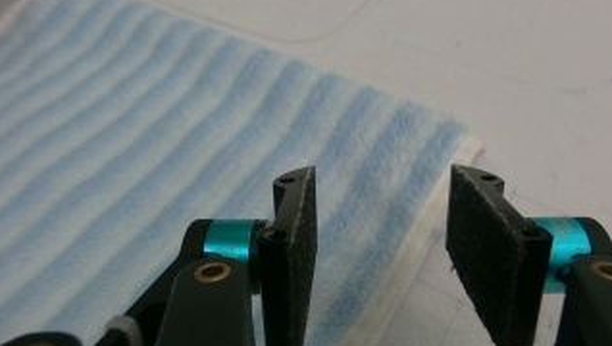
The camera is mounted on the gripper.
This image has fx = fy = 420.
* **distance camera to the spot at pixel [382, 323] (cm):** 13.0
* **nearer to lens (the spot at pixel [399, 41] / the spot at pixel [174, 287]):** spot at pixel [174, 287]
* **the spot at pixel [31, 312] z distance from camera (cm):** 15.2
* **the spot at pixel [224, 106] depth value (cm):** 20.0
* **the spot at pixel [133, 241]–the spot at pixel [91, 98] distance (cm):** 9.2
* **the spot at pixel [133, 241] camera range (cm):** 16.4
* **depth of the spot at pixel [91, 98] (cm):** 21.7
